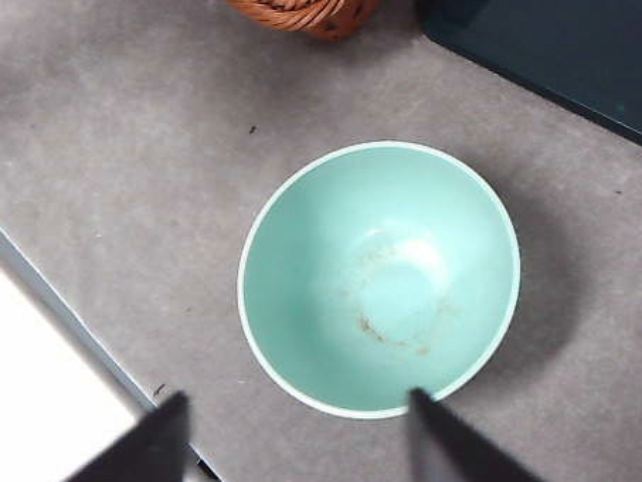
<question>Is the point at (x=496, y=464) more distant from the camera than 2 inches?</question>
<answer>Yes</answer>
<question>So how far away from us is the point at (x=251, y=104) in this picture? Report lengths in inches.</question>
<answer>15.1</answer>
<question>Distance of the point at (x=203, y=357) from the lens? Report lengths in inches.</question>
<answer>13.3</answer>
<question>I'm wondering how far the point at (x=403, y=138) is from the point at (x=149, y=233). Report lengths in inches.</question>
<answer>6.2</answer>
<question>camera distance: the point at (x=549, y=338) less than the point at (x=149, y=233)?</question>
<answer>Yes</answer>
